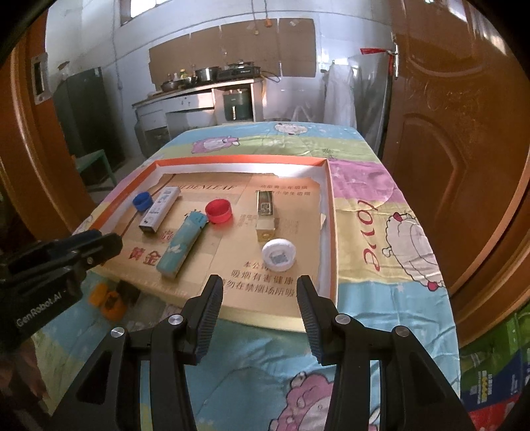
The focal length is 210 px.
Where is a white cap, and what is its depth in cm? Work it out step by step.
Pixel: (278, 253)
Endpoints: (262, 255), (295, 255)
Apparent size = 295 - 262 = 33 px
Real size: about 3.0 cm
Distance from the camera = focal length * real size / apparent size = 210 * 3.0 / 33 = 19.1 cm
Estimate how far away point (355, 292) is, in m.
0.158
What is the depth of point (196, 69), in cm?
157.9
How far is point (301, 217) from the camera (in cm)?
22.7
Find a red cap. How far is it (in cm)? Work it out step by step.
Pixel: (218, 210)
Endpoints: (206, 214), (231, 207)
Apparent size = sqrt((231 - 206)^2 + (214 - 207)^2) = 26 px
Real size: about 3.0 cm
Distance from the camera = focal length * real size / apparent size = 210 * 3.0 / 26 = 24.2 cm
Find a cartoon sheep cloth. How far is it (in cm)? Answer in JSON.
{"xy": [407, 241], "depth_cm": 19.2}
